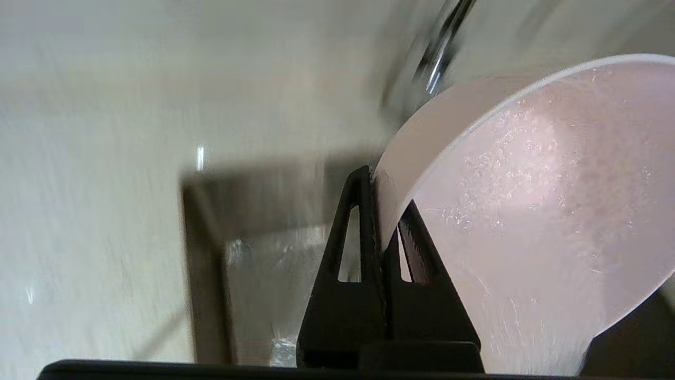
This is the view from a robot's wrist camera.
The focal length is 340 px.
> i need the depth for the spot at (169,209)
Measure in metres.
0.316 metres
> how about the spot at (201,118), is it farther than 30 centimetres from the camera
Yes
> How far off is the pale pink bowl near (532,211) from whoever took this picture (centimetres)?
16.0 centimetres
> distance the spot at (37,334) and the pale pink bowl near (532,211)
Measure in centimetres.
33.4 centimetres
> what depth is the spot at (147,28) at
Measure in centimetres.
35.9 centimetres
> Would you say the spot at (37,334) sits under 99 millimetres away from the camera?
No
